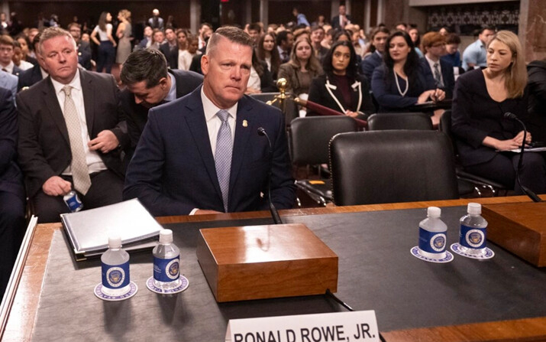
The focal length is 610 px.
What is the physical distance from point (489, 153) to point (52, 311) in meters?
3.07

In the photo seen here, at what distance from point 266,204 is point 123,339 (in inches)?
52.0

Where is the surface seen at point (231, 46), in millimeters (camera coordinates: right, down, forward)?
(-149, -443, 2180)

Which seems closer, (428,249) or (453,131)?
(428,249)

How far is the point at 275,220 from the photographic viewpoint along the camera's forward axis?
5.63 ft

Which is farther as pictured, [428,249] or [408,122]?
[408,122]

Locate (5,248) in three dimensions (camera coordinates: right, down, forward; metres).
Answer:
(-1.28, 0.37, 2.93)

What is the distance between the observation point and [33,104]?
3215 mm

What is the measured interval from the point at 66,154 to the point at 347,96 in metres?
2.40

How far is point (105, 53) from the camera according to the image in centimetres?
1420

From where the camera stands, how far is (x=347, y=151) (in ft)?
7.68

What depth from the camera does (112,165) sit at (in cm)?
335

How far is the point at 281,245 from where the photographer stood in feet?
4.46

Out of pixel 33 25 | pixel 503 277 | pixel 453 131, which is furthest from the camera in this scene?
pixel 33 25

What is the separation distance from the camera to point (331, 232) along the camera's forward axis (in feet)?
5.70

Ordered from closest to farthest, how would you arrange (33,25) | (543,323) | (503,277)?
(543,323) < (503,277) < (33,25)

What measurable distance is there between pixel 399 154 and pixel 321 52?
6727 millimetres

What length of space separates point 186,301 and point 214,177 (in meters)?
0.99

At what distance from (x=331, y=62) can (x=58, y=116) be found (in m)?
2.37

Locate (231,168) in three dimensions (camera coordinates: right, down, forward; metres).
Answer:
(-0.15, -0.01, 2.26)

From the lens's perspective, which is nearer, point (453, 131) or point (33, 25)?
point (453, 131)

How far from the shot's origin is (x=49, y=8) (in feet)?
68.1

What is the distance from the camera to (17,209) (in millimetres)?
2973
